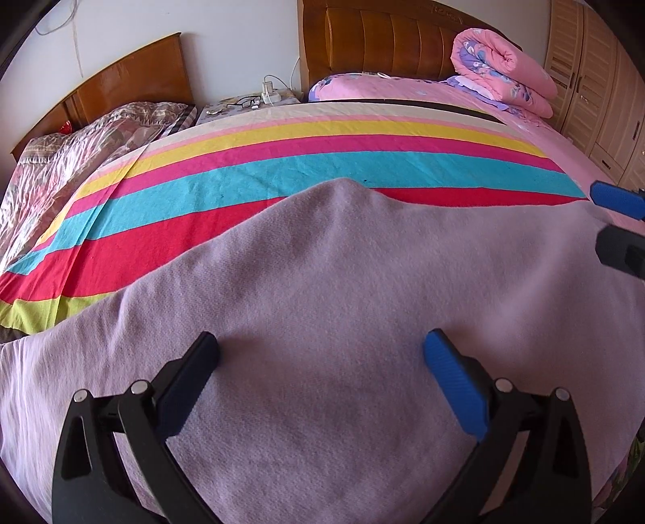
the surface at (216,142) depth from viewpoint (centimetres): 18.8
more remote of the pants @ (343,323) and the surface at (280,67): surface at (280,67)
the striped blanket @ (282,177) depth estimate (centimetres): 14.8
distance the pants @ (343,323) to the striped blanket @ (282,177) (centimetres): 9.8
